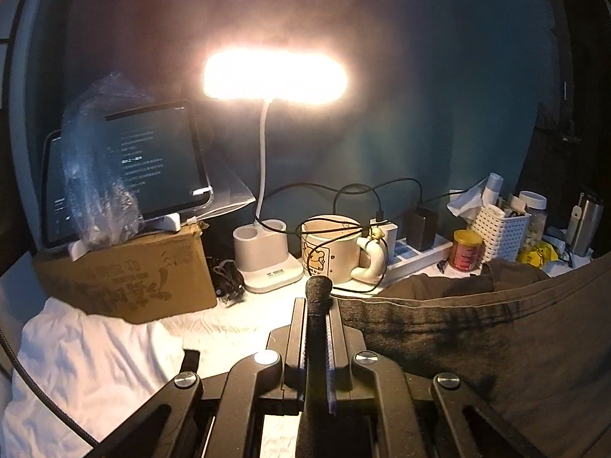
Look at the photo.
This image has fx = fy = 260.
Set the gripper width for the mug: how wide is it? 128mm
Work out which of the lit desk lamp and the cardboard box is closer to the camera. the lit desk lamp
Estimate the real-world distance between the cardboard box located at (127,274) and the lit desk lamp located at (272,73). 287mm
